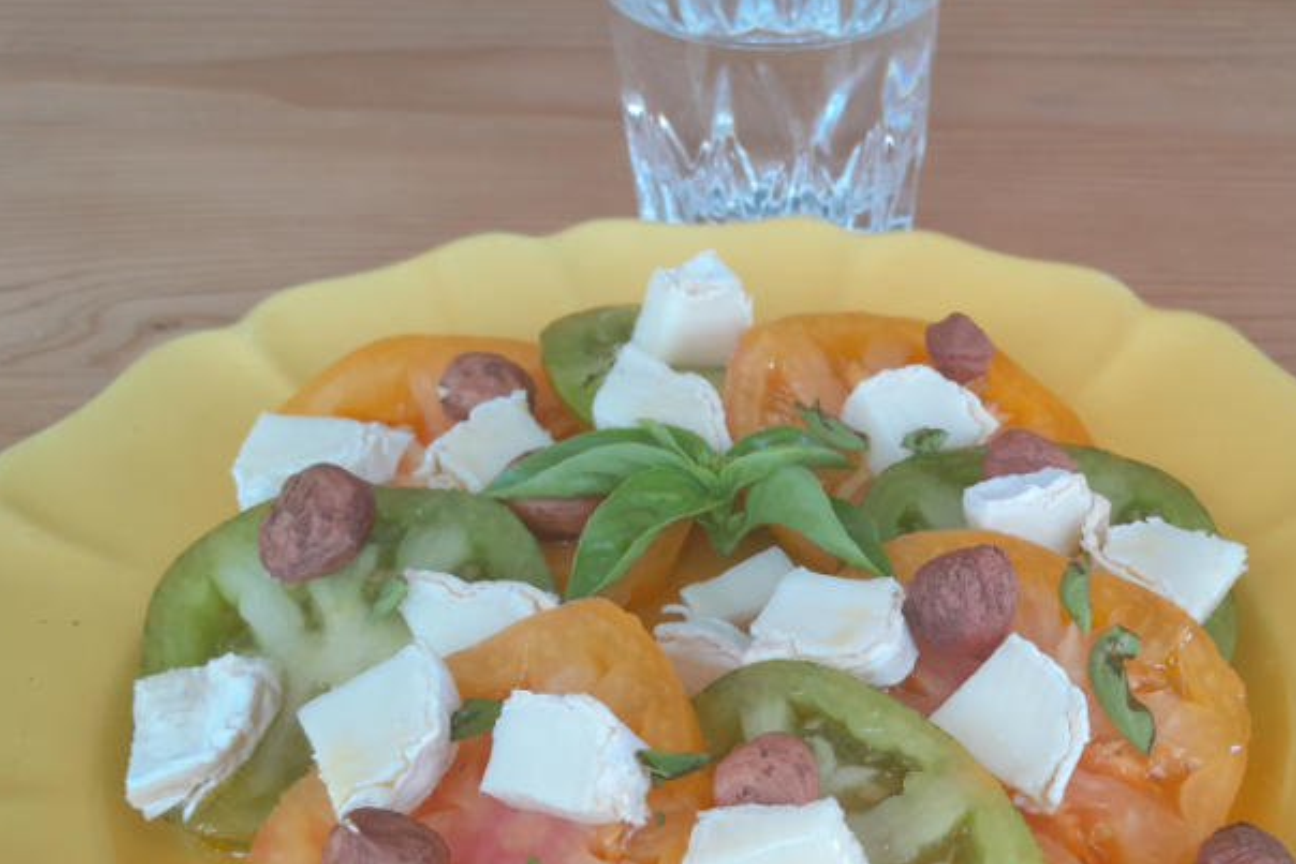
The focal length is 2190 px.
the basil sprig seen at 696,492 real-world length (inches): 2.7
line length the basil sprig seen at 696,492 to the green tomato slice seen at 910,854 (inches): 3.3
depth at the tomato slice seen at 488,858 (inches): 13.4
